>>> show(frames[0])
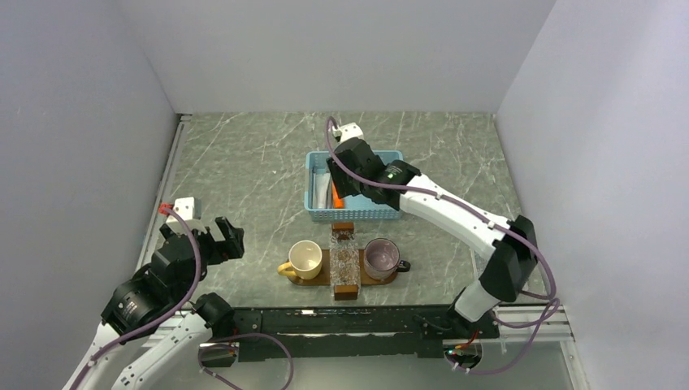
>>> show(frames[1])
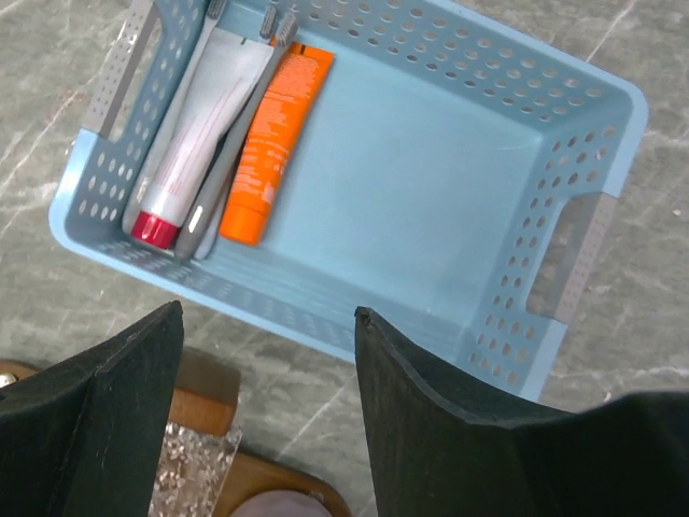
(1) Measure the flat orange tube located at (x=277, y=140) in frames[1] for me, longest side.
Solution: around 150 millimeters
